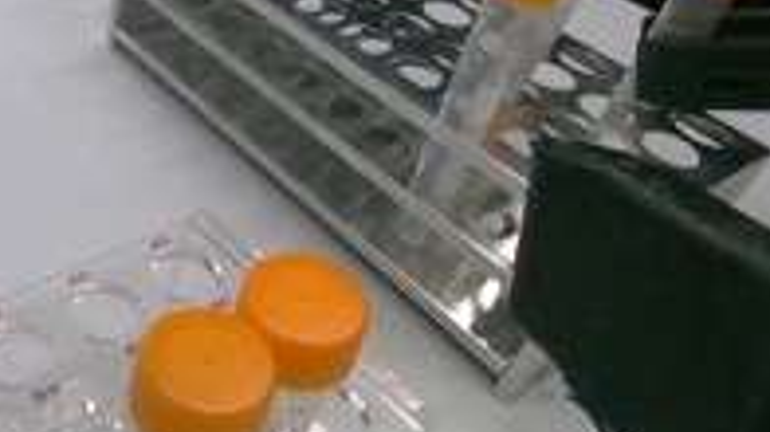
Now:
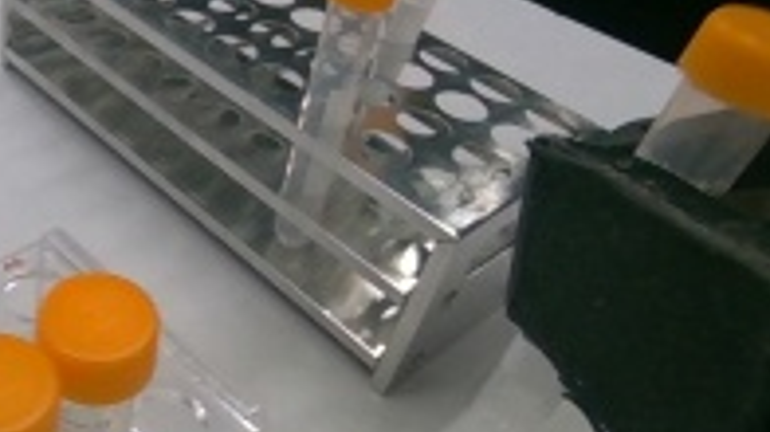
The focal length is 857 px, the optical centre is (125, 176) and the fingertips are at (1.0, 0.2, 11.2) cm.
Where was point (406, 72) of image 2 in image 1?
[545, 72]
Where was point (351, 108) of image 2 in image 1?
[494, 105]
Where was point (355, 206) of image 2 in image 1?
[492, 206]
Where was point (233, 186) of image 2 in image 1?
[355, 178]
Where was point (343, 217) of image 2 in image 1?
[477, 217]
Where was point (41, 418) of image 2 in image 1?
[260, 398]
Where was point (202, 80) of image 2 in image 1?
[334, 68]
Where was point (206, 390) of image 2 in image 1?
[366, 384]
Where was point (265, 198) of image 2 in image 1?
[392, 193]
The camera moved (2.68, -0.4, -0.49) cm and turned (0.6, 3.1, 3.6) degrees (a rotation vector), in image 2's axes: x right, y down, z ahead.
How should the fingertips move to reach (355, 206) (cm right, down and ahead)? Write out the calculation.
In image 1: (492, 206)
Lens distortion: small
Without the rotation = (492, 206) rotated by (-0.6, -3.1, -3.6) degrees = (440, 193)
Shift in x = 440 - 355 = 85 px
Pixels from centre = 440 - 125 = 315 px
Depth = (focal length * move right - pixels from centre * move ahead) / shift = (857 * 2.68 - 315 * (-0.49)) / 85 = (2296.76 - (-154.35)) / 85 = 2451.11 / 85 = 28.8 cm
Right of the camera = (x - centre x) * depth / focal length = (355 - 125) * 28.8 / 857 = 7.7 cm
Down from the camera = (y - centre y) * depth / focal length = (206 - 176) * 28.8 / 857 = 1.0 cm
Offset = (right, down, depth) - fingertips = (7.7, 1.0, 28.8) - (1.0, 0.2, 11.2) = (6.7, 0.8, 17.6) cm
If I closed now, would that point be between the fingertips? no
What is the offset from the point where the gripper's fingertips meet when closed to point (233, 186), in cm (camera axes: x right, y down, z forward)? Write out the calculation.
In image 1: (355, 178)
Lens distortion: small
Without the rotation = (355, 178) rotated by (-0.6, -3.1, -3.6) degrees = (306, 174)
Shift in x = 306 - 233 = 73 px
Pixels from centre = 306 - 125 = 181 px
Depth = (focal length * move right - pixels from centre * move ahead) / shift = (857 * 2.68 - 181 * (-0.49)) / 73 = (2296.76 - (-88.69)) / 73 = 2385.45 / 73 = 32.7 cm
Right of the camera = (x - centre x) * depth / focal length = (233 - 125) * 32.7 / 857 = 4.1 cm
Down from the camera = (y - centre y) * depth / focal length = (186 - 176) * 32.7 / 857 = 0.4 cm
Offset = (right, down, depth) - fingertips = (4.1, 0.4, 32.7) - (1.0, 0.2, 11.2) = (3.1, 0.2, 21.5) cm
If I closed now, would that point be between the fingertips? no
